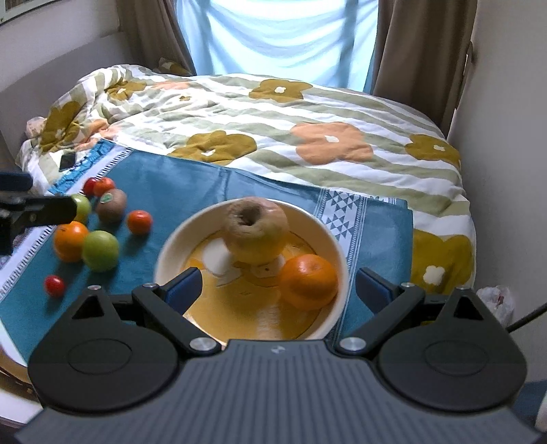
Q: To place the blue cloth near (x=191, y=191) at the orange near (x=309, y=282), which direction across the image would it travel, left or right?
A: Right.
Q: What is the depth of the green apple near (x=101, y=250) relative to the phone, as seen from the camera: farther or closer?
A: Closer.
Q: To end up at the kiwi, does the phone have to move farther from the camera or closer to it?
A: Closer.
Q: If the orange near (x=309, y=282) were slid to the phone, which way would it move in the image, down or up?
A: Up.
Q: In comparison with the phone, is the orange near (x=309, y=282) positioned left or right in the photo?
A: Right.
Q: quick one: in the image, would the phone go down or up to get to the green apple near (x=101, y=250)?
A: Down.
